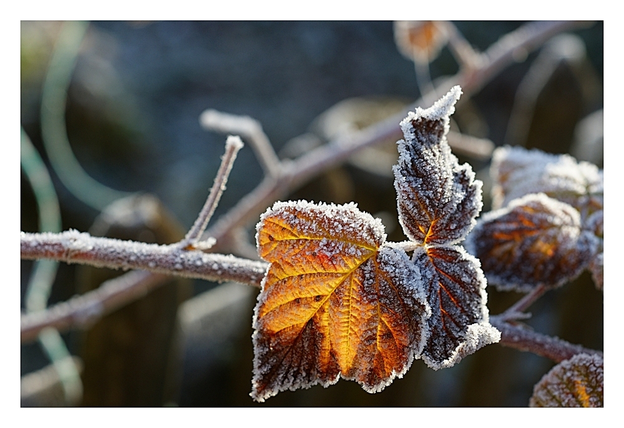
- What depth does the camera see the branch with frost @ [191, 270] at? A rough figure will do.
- 20 cm
